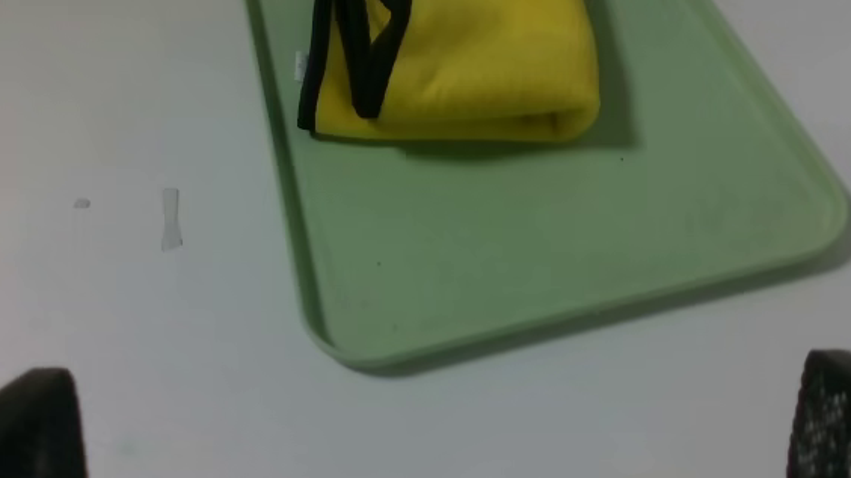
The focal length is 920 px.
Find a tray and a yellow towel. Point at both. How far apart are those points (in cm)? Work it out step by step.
Tray: pixel (433, 249), depth ≈ 46.2 cm
Yellow towel: pixel (463, 42), depth ≈ 49.1 cm
Difference in the image plane ≈ 11.0 cm
Depth difference = 49.1 - 46.2 = 2.9 cm
Straight-line distance = sqrt(difference in the image plane^2 + depth difference^2) = sqrt(11.0^2 + 2.9^2) = 11.4 cm
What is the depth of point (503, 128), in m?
0.491
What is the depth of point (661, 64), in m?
0.536
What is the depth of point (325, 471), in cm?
39.4
